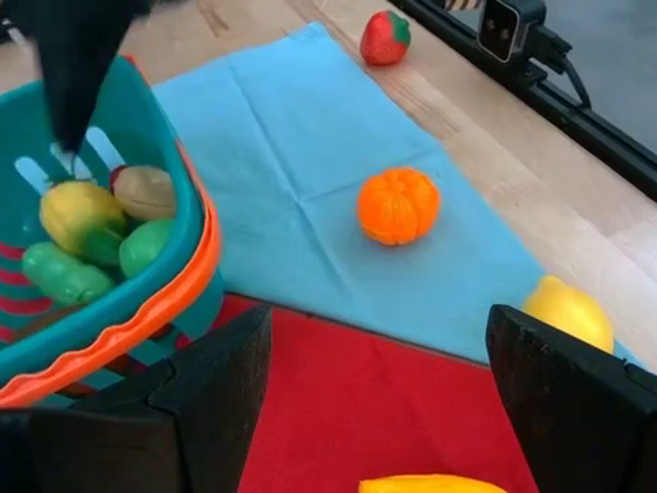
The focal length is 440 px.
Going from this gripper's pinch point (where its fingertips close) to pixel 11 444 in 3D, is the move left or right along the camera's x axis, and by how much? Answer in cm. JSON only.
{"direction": "left", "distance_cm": 3.8}

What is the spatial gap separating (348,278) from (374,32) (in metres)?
0.24

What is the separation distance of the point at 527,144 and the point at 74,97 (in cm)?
29.6

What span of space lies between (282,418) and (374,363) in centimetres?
5.7

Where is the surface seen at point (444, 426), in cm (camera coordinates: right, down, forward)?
(5.7, 8.9, 21.6)

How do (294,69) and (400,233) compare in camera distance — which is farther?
(294,69)

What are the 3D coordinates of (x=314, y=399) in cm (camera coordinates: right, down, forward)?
(-0.8, 8.2, 23.7)

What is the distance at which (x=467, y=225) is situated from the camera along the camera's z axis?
11.46 inches

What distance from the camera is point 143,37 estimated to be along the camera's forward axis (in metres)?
0.54

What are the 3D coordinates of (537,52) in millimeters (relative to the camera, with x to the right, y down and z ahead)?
(164, -152, 343)

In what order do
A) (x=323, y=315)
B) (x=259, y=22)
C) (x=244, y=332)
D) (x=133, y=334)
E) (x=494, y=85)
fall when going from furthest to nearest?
(x=259, y=22) > (x=494, y=85) > (x=323, y=315) > (x=133, y=334) > (x=244, y=332)

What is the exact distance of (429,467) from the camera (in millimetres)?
207

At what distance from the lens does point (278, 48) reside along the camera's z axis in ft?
1.52

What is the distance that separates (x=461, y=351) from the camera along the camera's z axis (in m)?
0.24

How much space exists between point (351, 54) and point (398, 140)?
0.14 m

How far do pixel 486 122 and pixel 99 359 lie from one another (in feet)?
1.03

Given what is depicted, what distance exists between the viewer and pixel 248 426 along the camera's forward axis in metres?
0.09

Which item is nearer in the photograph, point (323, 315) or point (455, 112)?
point (323, 315)

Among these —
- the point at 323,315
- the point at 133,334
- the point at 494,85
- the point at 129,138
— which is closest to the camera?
the point at 133,334

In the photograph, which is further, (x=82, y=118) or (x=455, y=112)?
(x=455, y=112)

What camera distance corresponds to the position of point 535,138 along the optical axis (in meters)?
0.33

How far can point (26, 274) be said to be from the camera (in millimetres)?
298

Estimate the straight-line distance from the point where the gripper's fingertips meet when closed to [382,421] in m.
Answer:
0.14

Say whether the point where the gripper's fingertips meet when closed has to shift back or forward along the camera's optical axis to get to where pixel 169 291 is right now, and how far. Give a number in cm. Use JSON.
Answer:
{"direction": "forward", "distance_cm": 8.7}

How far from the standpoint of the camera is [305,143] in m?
0.37

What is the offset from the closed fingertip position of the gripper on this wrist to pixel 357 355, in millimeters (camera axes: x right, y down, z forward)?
(3, 40, 138)

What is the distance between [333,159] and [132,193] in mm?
149
